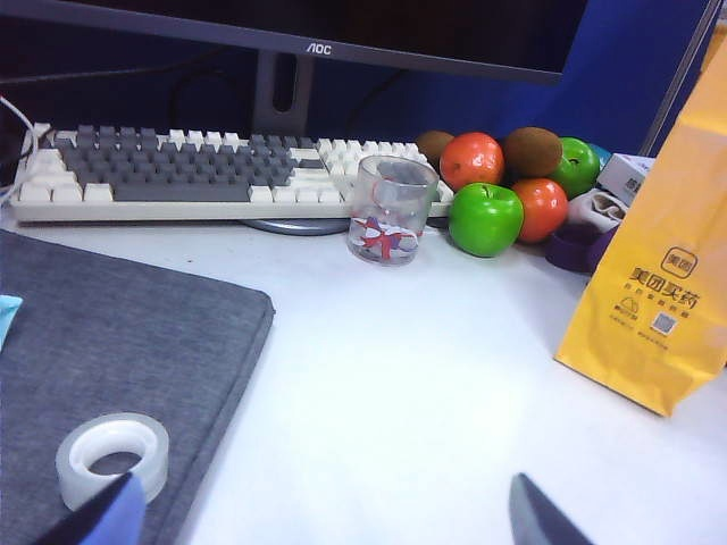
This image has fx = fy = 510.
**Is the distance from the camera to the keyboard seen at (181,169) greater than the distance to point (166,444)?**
Yes

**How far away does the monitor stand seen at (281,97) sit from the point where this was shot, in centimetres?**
~59.2 centimetres

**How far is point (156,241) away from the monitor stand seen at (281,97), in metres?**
~0.235 metres

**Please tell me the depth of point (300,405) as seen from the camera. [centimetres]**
~33.0 centimetres

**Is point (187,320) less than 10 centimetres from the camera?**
No

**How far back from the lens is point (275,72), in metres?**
~0.567 metres

